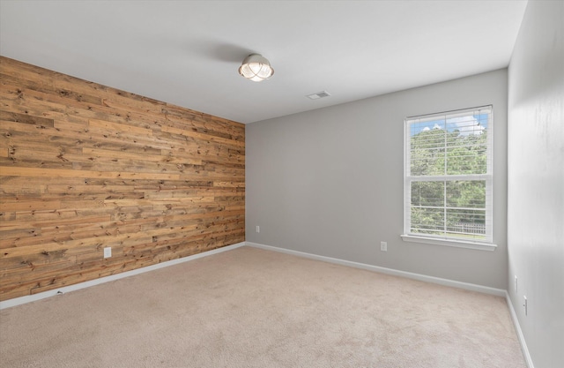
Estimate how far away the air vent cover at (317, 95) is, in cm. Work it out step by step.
Endpoints: (307, 97), (328, 93)
Actual size ≈ 29.9 cm
Size in pixels = √((328 − 307)² + (97 − 93)²) = 21 px
Focal length ≈ 270 px
Depth = focal length × actual size / size in pixels = 270 × 29.9 / 21 = 384.4 cm
